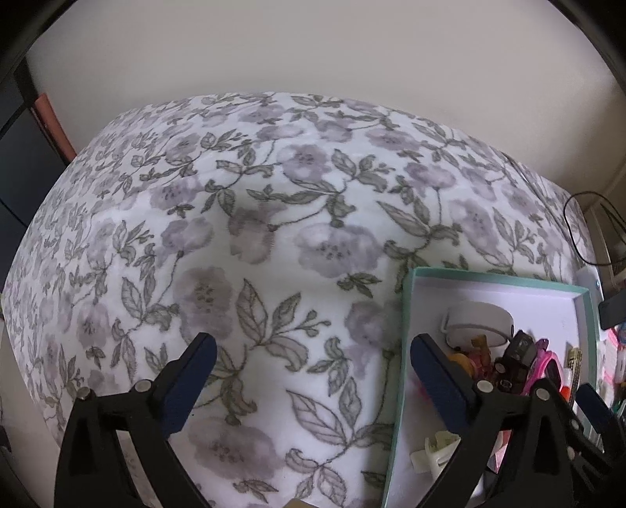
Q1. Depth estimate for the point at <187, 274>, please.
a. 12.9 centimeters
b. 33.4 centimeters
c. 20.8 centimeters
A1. c.

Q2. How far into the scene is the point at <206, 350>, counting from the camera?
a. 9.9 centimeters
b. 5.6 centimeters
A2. a.

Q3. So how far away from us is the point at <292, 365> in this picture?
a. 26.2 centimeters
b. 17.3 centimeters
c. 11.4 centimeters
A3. b.

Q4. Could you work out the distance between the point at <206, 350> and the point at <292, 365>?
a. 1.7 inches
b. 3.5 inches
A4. b.

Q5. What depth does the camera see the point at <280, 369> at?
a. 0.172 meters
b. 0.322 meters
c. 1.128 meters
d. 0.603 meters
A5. a.

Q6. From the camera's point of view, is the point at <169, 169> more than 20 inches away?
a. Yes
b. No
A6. b.

